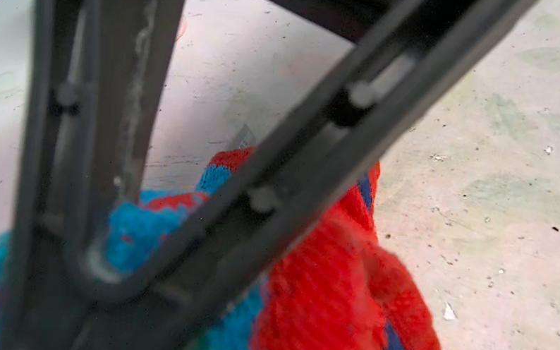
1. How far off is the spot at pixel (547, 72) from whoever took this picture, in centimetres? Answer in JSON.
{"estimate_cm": 29.3}
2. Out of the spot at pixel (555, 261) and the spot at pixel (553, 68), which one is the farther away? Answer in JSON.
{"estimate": "spot at pixel (553, 68)"}
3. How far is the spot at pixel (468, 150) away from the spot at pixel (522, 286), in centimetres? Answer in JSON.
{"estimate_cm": 8.1}
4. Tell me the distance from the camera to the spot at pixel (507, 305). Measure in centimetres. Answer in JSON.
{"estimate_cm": 19.2}
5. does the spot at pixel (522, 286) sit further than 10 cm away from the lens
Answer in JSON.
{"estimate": true}
